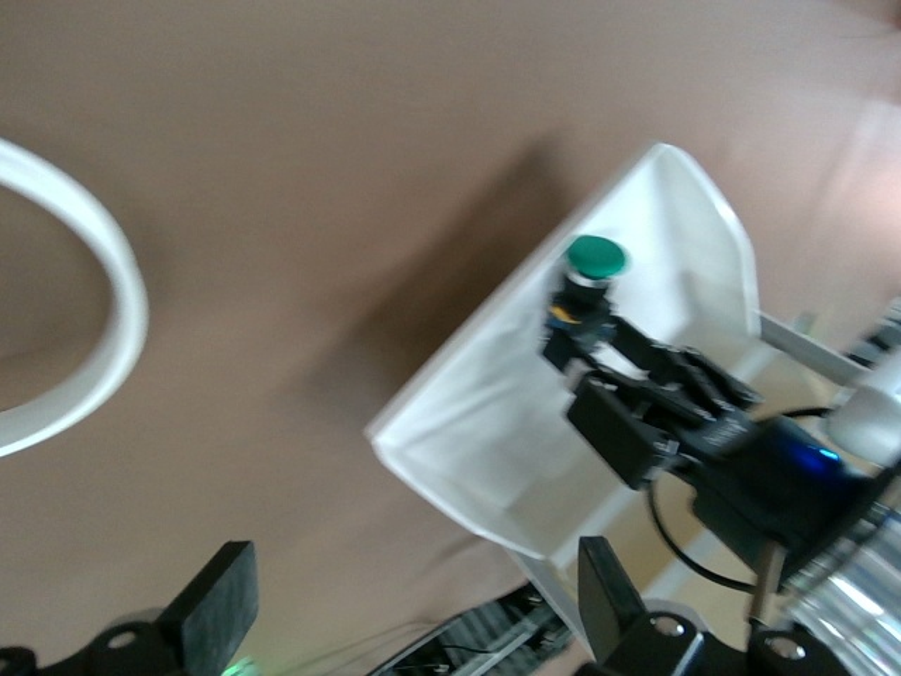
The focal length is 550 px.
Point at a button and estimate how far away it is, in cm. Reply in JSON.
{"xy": [590, 264], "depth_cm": 32.4}
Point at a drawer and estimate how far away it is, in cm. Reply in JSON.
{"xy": [466, 437], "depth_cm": 41.1}
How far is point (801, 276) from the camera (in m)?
0.806
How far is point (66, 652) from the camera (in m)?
0.400
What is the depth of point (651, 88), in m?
0.406
